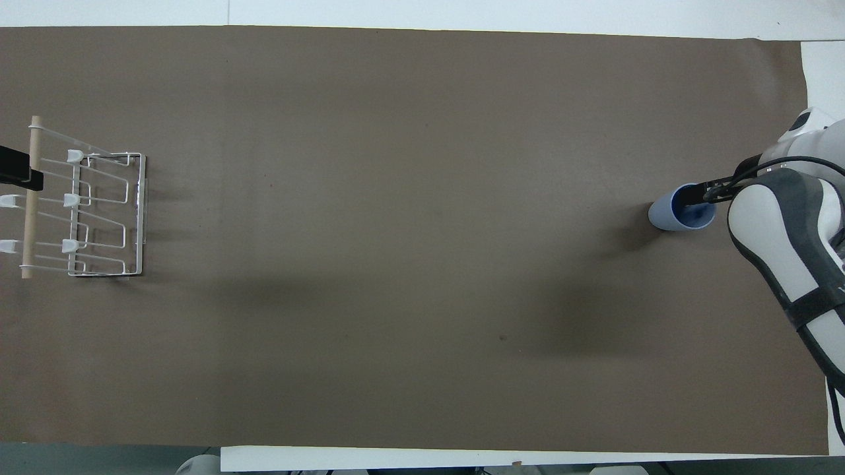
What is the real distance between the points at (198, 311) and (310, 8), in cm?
62.4
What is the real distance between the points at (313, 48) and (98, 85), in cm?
42.7
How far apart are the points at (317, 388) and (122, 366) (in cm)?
36.0
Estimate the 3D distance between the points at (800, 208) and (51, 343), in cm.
114.3
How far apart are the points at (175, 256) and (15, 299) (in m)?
0.304
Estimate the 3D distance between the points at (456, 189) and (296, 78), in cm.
38.2
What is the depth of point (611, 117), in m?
0.879
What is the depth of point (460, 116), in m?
0.877
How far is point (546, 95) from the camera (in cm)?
87.9
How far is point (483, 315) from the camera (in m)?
0.840
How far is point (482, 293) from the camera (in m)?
0.844
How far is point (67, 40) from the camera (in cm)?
88.9
